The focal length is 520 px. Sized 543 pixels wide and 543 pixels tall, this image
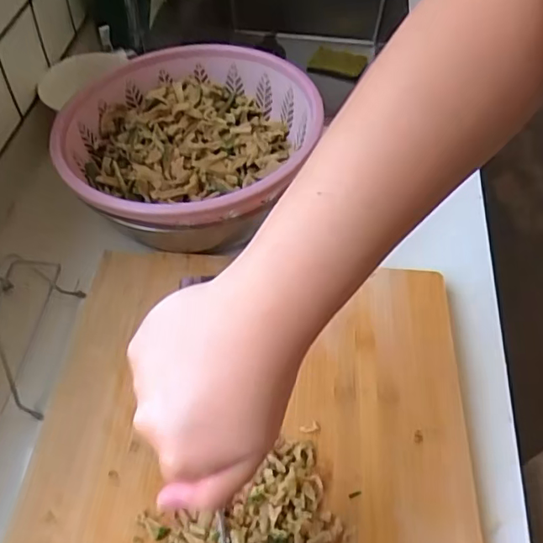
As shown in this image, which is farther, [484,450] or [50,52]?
[50,52]

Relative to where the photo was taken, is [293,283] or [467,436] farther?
[467,436]

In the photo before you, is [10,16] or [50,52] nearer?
[10,16]

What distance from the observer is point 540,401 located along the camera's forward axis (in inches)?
48.94

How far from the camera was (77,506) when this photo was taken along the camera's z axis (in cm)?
41.3

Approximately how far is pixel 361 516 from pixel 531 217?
1419 mm

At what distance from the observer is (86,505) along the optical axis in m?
0.413

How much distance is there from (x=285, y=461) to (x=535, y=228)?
141.4 cm

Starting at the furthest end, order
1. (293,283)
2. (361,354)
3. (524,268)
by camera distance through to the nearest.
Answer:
(524,268)
(361,354)
(293,283)

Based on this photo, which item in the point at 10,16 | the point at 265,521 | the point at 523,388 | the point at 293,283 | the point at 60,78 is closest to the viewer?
the point at 293,283

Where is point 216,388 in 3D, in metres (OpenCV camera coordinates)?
(-0.025, 0.054, 0.239)

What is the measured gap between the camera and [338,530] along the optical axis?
40.1 cm

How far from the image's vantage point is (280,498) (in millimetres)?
403

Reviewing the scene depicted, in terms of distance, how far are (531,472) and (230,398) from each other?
48.4 centimetres

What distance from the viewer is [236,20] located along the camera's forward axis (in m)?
1.105

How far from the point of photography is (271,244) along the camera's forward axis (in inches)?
9.70

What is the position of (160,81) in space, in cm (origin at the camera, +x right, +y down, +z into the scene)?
(-13.9, -23.8, 65.4)

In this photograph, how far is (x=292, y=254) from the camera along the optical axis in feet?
0.800

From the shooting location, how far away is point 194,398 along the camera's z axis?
23.8 cm

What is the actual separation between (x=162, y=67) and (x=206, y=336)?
503 millimetres

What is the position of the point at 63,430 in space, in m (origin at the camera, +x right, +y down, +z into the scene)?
(-0.179, 0.137, 0.449)

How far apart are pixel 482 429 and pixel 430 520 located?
10.6cm

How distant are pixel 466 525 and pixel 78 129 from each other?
21.73 inches
